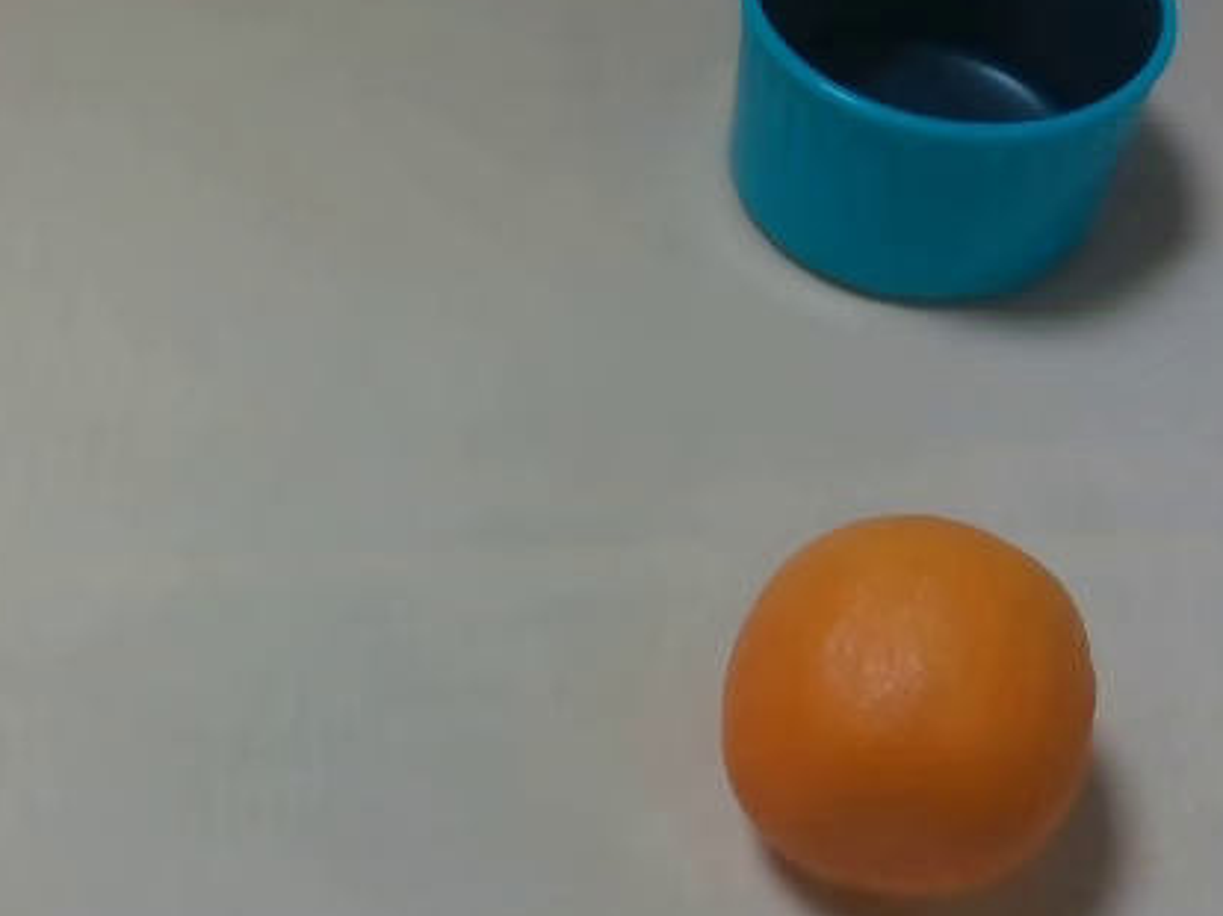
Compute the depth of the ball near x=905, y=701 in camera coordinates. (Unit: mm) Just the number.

344

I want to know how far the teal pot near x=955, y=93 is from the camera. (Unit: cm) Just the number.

50.3

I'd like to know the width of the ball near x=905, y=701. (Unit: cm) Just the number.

7.4

